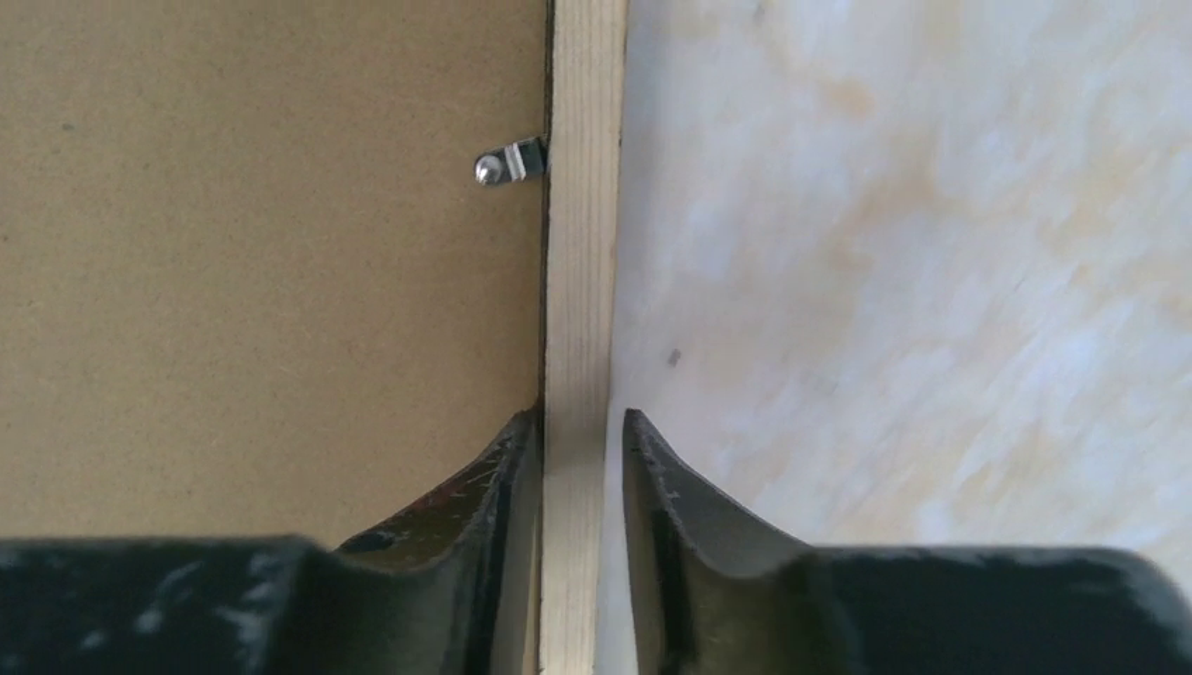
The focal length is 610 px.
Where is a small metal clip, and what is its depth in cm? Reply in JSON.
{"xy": [515, 162], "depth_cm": 13.7}
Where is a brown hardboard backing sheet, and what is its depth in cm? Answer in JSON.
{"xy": [270, 273], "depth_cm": 13.6}
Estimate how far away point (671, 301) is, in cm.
16.3
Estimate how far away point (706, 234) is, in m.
0.159
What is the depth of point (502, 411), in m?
0.154
